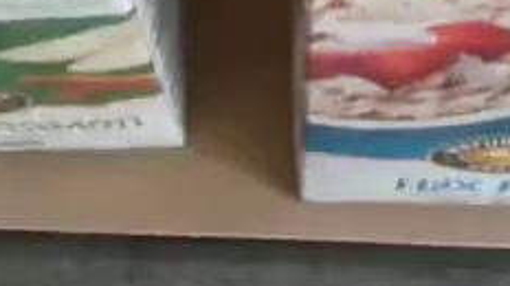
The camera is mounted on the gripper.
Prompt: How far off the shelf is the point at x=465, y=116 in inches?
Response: 4.6

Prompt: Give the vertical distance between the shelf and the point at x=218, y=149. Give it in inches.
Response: 0.0

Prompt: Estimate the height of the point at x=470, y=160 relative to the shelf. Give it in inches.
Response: 3.1

